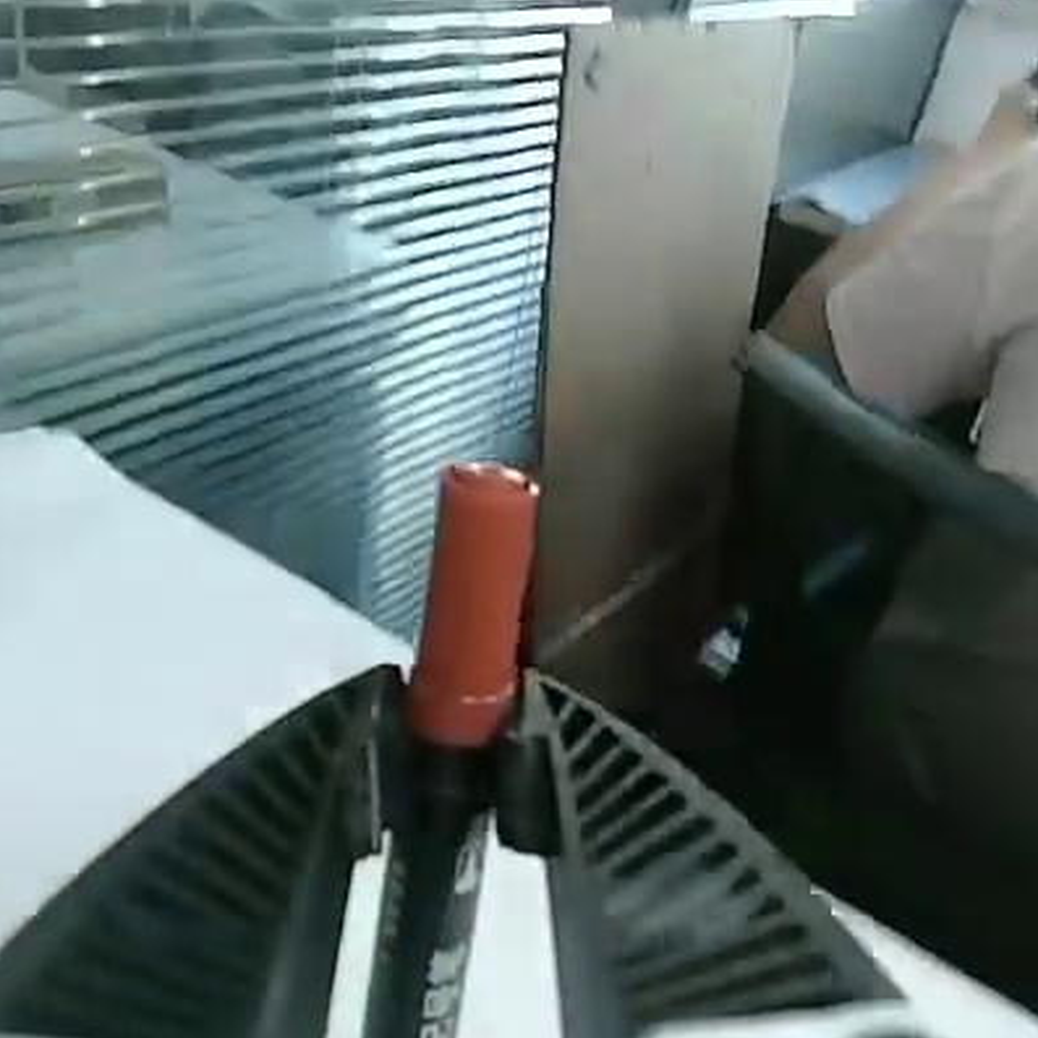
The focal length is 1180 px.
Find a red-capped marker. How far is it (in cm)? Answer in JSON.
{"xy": [477, 568], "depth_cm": 12.9}
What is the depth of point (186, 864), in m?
0.097
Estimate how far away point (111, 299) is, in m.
0.805
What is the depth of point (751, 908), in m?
0.098
